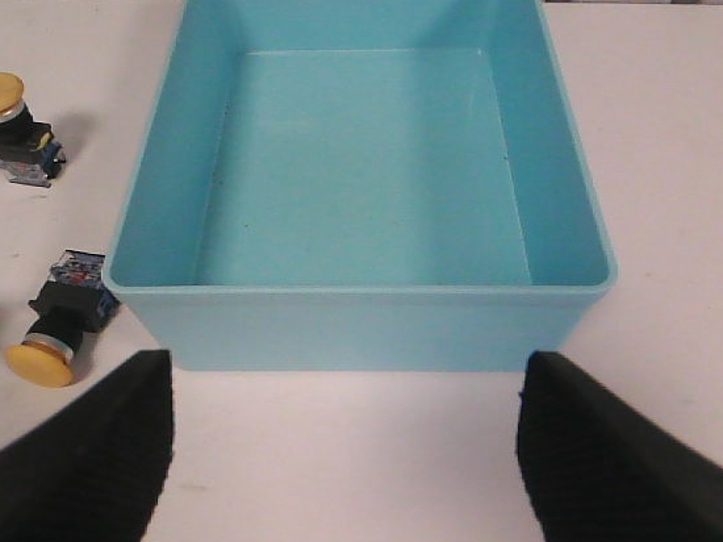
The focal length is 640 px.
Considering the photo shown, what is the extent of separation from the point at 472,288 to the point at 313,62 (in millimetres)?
316

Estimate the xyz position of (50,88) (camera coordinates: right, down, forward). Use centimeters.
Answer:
(-25.9, -15.2, 53.3)

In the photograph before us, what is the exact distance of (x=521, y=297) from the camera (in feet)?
0.955

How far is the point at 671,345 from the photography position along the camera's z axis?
38.7 centimetres

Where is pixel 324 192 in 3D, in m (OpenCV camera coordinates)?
(-0.026, -0.055, 0.451)

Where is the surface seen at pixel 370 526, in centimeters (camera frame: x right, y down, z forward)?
(0.4, 12.8, 33.0)

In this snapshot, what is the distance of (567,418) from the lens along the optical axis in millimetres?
98

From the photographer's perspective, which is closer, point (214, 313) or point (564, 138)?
point (214, 313)

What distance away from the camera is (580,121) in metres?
0.495

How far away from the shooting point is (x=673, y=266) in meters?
0.419

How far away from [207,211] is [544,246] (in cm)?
22.5

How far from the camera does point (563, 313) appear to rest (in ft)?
1.009

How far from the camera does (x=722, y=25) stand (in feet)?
1.831

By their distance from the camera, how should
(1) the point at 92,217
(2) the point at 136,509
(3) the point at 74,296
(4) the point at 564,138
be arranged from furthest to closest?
(1) the point at 92,217
(3) the point at 74,296
(4) the point at 564,138
(2) the point at 136,509

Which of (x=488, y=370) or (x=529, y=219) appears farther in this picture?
(x=529, y=219)

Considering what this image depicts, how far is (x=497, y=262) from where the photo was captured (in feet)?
1.354

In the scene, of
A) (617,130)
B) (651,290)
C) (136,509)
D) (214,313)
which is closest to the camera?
(136,509)

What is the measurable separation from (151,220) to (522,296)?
199 millimetres

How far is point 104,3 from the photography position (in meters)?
0.599

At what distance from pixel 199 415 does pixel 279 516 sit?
0.240 ft

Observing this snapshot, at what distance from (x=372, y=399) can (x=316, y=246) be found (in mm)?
111

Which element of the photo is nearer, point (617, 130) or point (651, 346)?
point (651, 346)

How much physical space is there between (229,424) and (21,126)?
251mm
